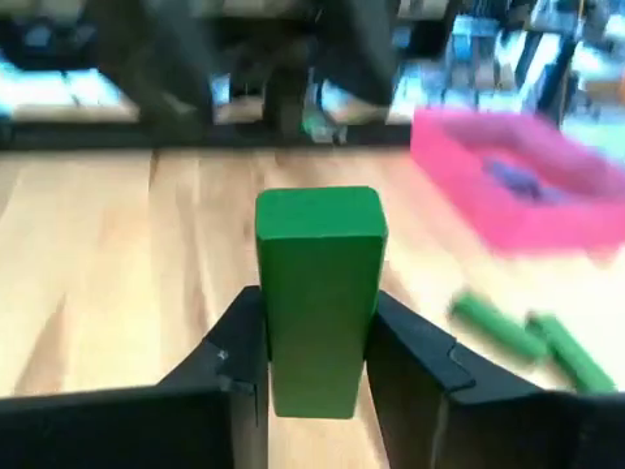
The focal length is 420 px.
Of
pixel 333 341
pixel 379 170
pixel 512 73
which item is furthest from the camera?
pixel 512 73

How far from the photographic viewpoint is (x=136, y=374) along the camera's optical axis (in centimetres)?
27.0

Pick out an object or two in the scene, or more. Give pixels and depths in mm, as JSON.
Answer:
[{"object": "green block", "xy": [318, 279], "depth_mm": 80}]

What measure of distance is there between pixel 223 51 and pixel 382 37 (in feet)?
0.268

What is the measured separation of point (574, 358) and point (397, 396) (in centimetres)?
30.5

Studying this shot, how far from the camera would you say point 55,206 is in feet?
1.315

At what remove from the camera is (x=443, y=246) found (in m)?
0.436

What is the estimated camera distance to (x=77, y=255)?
349mm

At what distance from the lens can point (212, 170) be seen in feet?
1.642

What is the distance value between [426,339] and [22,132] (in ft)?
1.819

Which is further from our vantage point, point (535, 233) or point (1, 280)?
point (535, 233)

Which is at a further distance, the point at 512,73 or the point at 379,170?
the point at 512,73

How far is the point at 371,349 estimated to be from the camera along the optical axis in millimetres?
92

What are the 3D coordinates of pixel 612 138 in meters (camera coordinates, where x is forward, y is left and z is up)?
(3.330, -2.292, 0.732)

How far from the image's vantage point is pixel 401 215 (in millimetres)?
475

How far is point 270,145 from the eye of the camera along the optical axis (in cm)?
55.9

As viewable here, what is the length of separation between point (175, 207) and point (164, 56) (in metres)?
0.331

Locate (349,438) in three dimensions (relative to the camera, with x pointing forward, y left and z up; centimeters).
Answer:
(25.7, -2.2, -12.3)
